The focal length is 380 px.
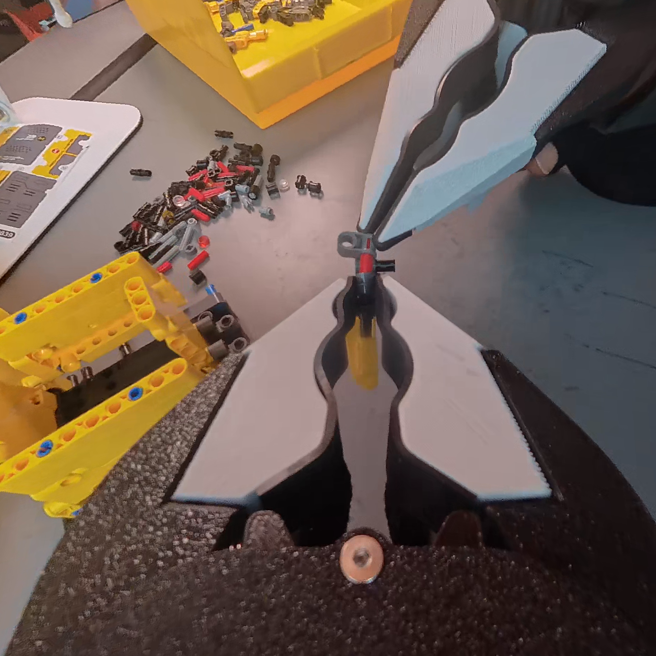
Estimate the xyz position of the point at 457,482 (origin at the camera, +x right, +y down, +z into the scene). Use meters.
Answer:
(0.023, 0.027, 0.064)

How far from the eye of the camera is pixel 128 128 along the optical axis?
0.36 metres

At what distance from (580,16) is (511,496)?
0.558 ft

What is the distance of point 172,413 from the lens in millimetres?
85

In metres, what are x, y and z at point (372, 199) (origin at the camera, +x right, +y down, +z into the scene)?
(0.018, -0.048, 0.138)

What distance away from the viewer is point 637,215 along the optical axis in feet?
0.70

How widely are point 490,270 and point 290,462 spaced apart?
0.19m

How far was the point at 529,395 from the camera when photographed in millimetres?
79

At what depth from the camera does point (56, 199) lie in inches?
12.81

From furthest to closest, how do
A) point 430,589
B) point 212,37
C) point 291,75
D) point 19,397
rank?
point 291,75 > point 212,37 > point 19,397 > point 430,589

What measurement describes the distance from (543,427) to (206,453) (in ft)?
0.22

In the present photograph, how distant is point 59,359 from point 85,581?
0.17 m

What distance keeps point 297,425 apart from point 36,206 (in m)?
0.35

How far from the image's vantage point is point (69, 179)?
33.5cm

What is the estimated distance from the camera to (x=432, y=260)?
0.23 metres

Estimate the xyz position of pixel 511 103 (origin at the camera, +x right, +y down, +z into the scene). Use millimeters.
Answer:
(66, -79, 124)

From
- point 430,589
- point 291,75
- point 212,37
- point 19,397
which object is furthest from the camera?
point 291,75

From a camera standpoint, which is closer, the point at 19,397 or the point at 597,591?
the point at 597,591

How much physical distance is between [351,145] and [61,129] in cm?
26.2

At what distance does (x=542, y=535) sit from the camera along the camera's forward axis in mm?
56

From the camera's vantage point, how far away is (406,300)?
0.11 metres
